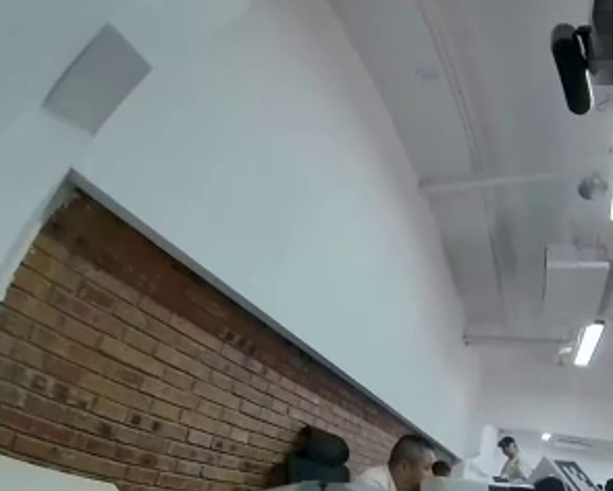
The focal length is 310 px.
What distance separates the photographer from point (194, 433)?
926 mm

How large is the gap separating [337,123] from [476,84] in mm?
1052

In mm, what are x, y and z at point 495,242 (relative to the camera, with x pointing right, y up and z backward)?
(1715, 101, -2653)

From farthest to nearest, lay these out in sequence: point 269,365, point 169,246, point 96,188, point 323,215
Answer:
point 323,215 > point 269,365 > point 169,246 > point 96,188

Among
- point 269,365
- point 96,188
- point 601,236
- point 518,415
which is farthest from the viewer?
point 518,415

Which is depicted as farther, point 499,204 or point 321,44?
point 499,204

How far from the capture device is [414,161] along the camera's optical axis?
7.620 feet

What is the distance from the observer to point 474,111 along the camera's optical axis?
78.84 inches

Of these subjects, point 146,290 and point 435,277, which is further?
point 435,277

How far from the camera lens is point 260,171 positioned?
1.164 m

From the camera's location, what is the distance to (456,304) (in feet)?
10.380

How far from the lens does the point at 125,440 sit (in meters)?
0.754

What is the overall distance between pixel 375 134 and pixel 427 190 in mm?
719

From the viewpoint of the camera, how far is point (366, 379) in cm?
158.7

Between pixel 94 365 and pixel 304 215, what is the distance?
935mm

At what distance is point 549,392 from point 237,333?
4916 millimetres

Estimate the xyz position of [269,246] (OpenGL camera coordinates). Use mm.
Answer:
(-136, -2, -1156)

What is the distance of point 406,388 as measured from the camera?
2012mm

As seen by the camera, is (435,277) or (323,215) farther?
(435,277)

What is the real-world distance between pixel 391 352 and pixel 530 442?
4289 mm

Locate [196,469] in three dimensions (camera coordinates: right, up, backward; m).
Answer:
(-0.413, -0.771, -0.896)

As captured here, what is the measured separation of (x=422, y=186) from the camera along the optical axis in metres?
2.382

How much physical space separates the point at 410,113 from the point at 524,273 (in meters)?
2.076
